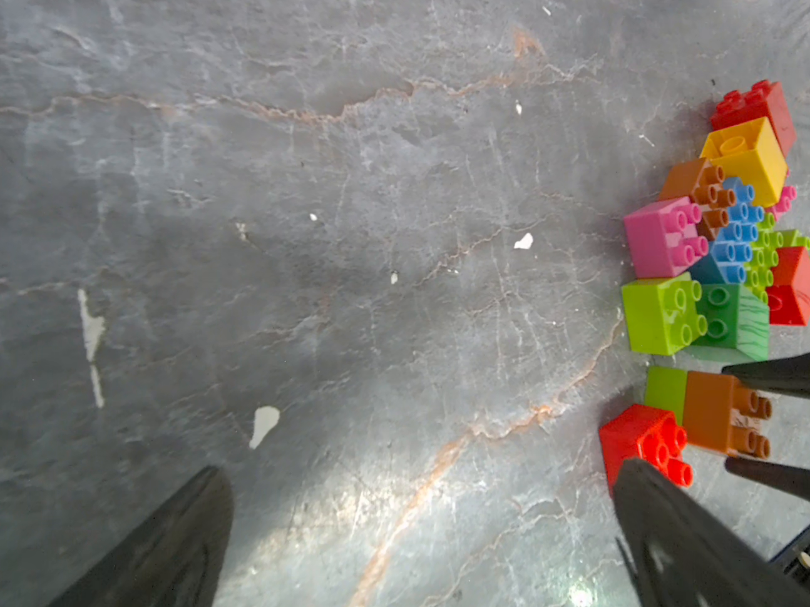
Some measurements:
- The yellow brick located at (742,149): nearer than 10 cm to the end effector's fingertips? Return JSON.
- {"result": false}
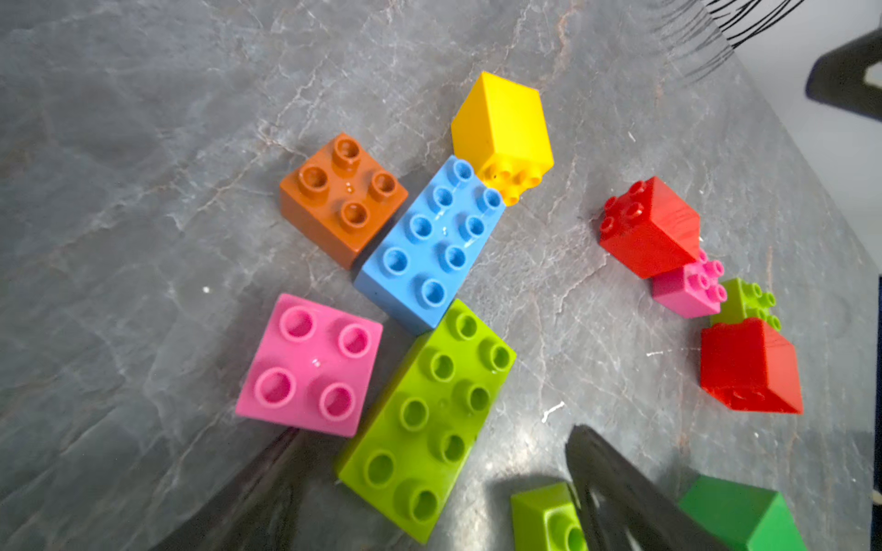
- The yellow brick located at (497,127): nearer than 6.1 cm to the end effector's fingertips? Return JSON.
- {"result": false}
